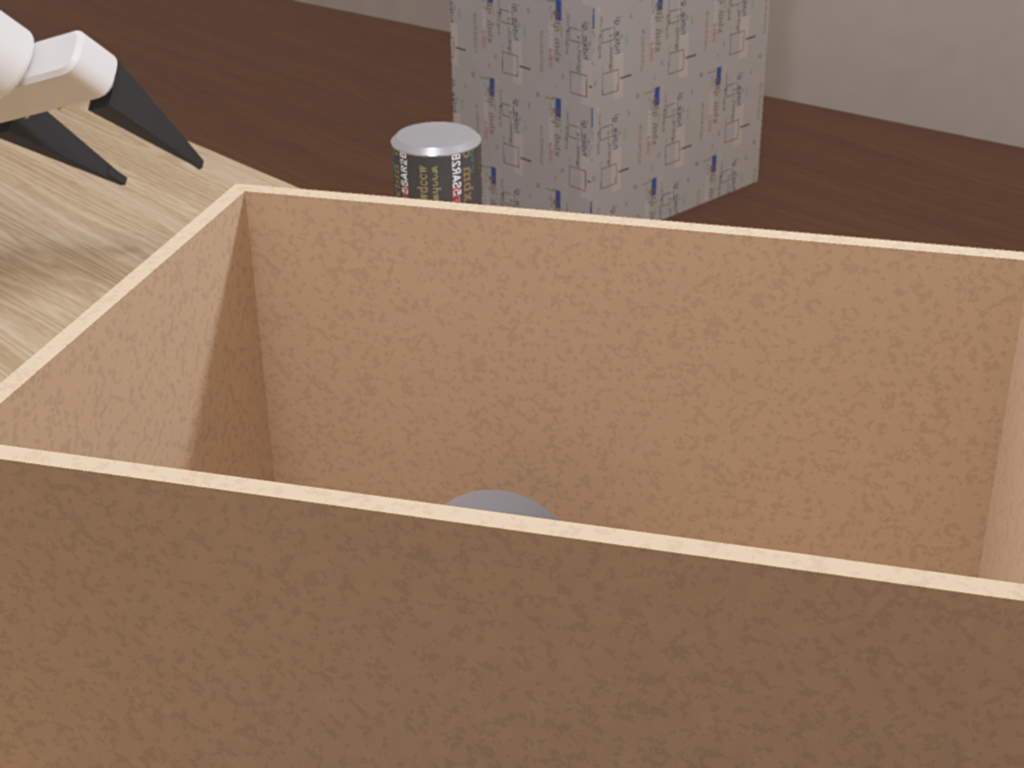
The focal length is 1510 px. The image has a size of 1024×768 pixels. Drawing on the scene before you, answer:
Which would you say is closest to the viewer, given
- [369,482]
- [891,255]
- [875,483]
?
[891,255]

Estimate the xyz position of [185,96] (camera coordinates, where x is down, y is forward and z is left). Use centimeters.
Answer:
(-72.8, 381.2, 82.7)

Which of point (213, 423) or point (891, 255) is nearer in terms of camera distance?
point (891, 255)

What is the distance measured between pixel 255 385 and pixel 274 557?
27.9 cm

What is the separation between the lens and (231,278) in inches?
28.54

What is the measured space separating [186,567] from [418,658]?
0.085m

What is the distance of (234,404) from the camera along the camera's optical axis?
74.5cm

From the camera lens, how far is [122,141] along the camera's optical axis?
146.6 centimetres

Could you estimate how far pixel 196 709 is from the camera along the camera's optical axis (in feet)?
1.779

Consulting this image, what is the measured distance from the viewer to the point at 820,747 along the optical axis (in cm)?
47.7

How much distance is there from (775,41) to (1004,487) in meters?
3.196

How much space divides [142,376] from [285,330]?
123 millimetres

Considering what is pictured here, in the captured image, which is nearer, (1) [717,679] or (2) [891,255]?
(1) [717,679]

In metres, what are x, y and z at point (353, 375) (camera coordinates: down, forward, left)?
(-0.004, 0.762, 0.080)

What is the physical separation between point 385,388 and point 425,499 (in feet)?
0.218

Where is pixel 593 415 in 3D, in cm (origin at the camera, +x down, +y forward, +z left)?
(1.5, 73.7, -4.0)

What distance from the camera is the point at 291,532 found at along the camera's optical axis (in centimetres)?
49.2

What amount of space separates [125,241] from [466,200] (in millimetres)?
322

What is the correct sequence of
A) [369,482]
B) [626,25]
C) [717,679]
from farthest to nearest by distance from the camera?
[626,25] → [369,482] → [717,679]

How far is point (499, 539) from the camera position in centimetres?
47.2

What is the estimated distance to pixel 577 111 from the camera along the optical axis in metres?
2.811

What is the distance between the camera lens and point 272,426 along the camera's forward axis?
0.791m
